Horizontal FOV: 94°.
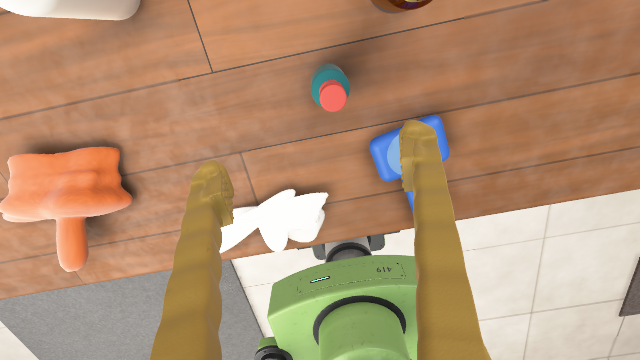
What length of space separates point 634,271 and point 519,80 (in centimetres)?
207.7

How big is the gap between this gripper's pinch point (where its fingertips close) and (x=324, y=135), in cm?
37.0

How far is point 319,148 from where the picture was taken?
0.548 metres

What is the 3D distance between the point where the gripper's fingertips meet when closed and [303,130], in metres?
0.368

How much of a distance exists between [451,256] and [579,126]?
2.109ft

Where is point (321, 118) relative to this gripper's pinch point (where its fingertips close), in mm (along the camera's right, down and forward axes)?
(6, -96, 350)

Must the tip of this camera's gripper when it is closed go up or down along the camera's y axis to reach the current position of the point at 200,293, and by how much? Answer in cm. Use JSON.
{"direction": "down", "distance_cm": 4.3}

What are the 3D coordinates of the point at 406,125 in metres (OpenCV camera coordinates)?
(0.045, -0.028, 0.155)

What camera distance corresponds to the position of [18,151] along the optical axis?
0.538 meters

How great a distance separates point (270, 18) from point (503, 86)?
0.396m

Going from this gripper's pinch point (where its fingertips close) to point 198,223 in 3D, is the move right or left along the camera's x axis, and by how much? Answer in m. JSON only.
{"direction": "left", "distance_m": 0.044}

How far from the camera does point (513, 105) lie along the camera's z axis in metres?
0.520

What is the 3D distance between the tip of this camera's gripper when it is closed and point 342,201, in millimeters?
432

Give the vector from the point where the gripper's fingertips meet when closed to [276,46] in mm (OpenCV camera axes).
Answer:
(-64, -197, 297)

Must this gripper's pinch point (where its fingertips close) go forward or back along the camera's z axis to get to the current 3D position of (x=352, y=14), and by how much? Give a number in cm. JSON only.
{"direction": "forward", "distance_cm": 28.0}

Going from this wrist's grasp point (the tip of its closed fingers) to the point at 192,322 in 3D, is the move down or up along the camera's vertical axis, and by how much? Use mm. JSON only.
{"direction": "down", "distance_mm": 47}

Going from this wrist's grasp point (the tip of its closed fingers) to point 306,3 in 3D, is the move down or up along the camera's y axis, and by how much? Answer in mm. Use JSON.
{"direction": "up", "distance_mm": 250}

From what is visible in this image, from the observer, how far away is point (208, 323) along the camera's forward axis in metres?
0.078

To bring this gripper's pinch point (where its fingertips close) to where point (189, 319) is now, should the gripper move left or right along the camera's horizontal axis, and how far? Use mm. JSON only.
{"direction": "left", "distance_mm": 29}

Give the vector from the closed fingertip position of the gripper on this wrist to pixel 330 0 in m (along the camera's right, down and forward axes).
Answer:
(0.019, -0.254, 0.271)
